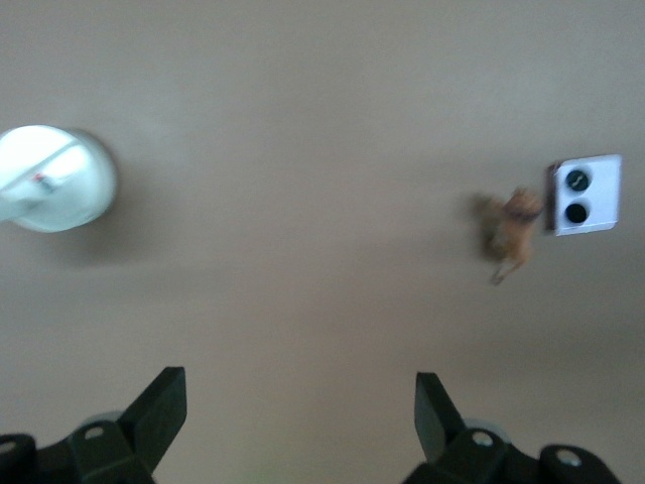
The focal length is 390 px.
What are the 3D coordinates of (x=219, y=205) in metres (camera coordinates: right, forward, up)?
(-0.129, 0.472, 0.050)

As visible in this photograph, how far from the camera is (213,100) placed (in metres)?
0.444

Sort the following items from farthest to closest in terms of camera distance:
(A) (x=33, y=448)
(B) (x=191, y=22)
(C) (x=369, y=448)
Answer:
1. (C) (x=369, y=448)
2. (B) (x=191, y=22)
3. (A) (x=33, y=448)

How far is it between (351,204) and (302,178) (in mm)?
66

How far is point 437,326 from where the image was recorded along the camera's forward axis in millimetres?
515

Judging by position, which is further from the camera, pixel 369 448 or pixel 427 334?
pixel 369 448

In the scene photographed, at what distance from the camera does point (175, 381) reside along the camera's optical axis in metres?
0.141

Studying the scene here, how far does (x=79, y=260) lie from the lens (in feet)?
1.596

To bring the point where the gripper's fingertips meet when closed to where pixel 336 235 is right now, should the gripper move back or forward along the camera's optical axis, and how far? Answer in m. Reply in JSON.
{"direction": "forward", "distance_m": 0.319}

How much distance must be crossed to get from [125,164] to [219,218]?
0.410 ft

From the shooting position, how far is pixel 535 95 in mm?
448

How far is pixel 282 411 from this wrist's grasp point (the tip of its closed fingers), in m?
0.418

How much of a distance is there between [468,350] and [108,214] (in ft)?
1.619

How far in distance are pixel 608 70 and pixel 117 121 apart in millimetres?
566

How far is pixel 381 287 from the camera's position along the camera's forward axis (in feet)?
1.645

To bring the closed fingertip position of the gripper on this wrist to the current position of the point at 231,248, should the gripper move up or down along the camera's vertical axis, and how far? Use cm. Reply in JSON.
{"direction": "up", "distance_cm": 5.9}

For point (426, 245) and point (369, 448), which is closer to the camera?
point (426, 245)

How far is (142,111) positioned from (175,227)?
13.8 centimetres

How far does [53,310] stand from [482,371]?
22.63 inches

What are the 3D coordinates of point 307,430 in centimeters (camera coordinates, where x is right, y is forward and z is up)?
(-2.5, 55.1, -26.0)

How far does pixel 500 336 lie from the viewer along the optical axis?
20.50 inches

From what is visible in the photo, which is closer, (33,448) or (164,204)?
(33,448)

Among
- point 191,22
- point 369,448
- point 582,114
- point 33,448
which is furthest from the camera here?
point 369,448

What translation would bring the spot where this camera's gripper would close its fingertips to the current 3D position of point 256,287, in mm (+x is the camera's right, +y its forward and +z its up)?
(-78, 334, 9)

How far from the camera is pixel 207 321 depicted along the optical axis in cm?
50.8

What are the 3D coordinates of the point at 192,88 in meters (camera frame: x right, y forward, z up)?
(-0.150, 0.440, 0.179)

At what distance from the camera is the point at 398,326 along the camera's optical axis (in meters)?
0.515
